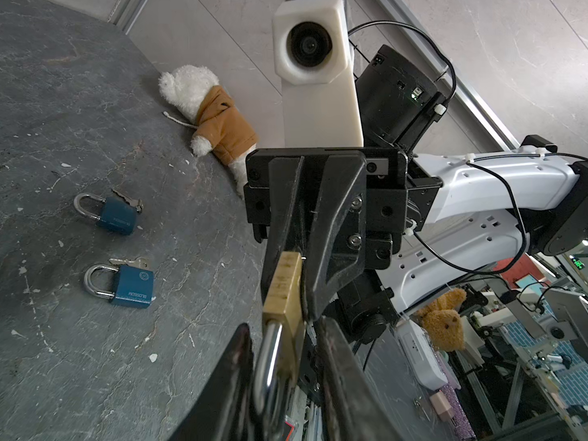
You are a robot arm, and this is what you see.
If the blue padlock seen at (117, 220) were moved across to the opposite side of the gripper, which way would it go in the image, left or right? right
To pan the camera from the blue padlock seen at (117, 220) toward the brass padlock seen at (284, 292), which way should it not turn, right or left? left
